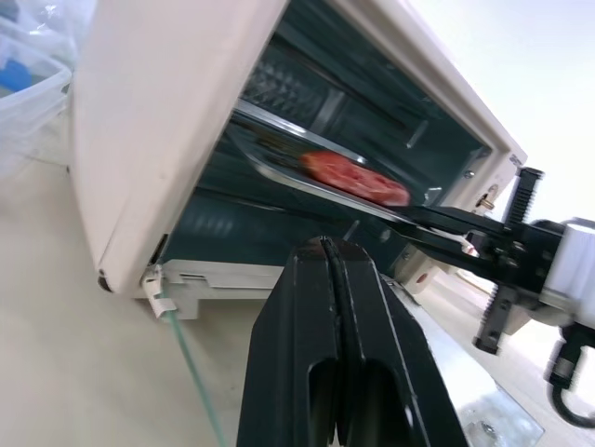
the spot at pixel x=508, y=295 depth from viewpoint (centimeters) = 21.1
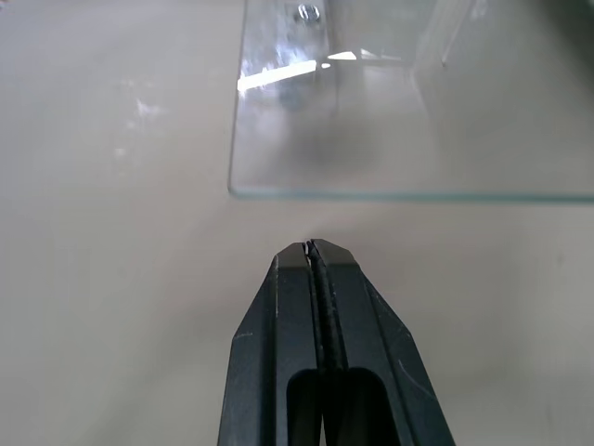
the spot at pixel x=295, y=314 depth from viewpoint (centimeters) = 6.6
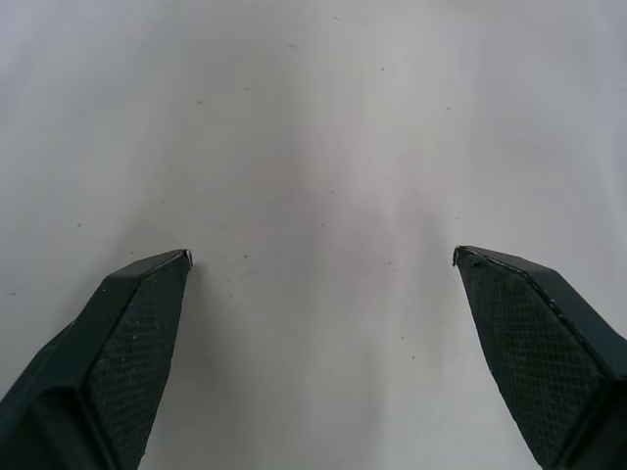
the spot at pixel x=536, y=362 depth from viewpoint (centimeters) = 6.8
